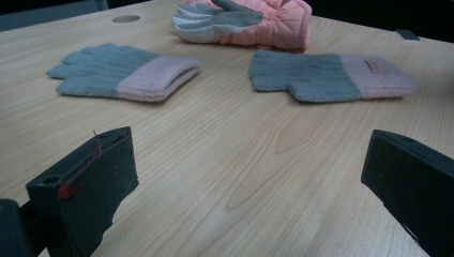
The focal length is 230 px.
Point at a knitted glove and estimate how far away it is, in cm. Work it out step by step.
Position in the image: (246, 23)
Endpoints: (173, 25), (308, 25)
Span in pixels = 308 - 173 = 135 px
True span ≈ 18.4 cm
Distance from the camera = focal length · true span / span in pixels = 230 · 18.4 / 135 = 31.3 cm
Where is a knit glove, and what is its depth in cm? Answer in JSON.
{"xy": [109, 71], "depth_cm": 25.1}
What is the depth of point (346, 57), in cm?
27.6
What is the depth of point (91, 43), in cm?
33.7
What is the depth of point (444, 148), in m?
0.178
